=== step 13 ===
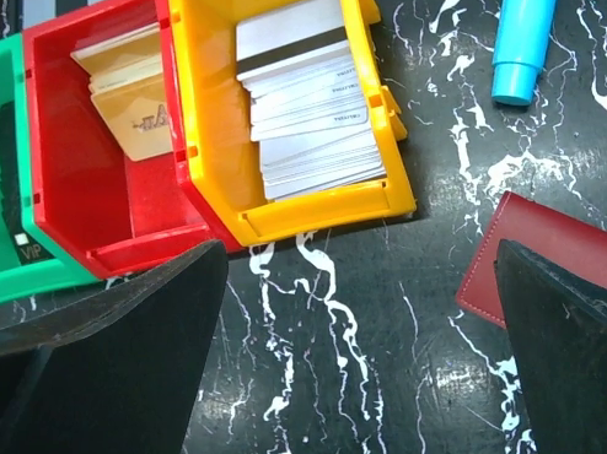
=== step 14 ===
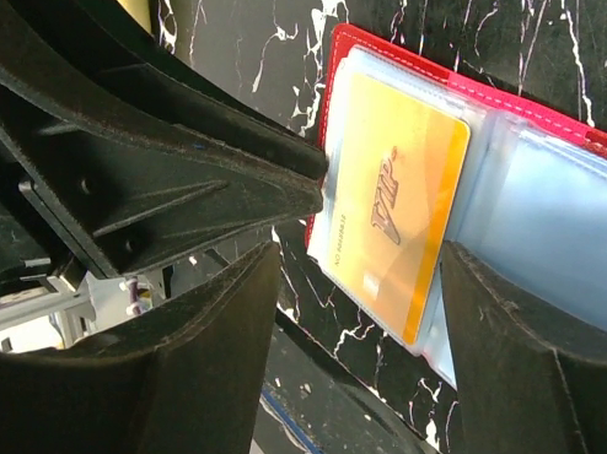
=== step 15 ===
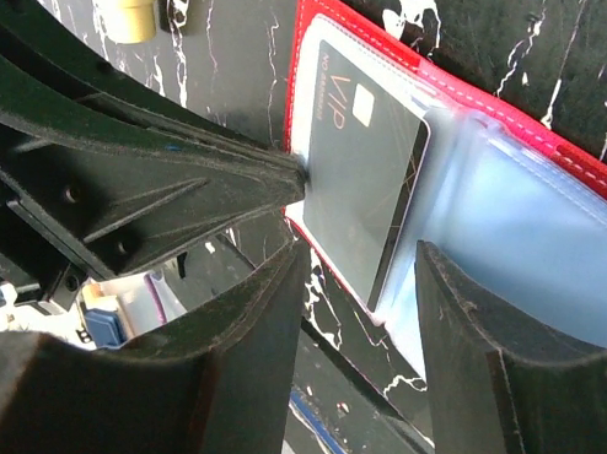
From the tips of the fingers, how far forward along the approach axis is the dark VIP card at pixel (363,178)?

25 mm

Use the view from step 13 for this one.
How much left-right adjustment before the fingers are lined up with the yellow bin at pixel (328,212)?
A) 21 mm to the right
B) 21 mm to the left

B) 21 mm to the left

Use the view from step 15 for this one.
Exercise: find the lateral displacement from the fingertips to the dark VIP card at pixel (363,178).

1 mm to the right

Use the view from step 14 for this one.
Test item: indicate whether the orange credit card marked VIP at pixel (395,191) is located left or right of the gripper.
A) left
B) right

B) right

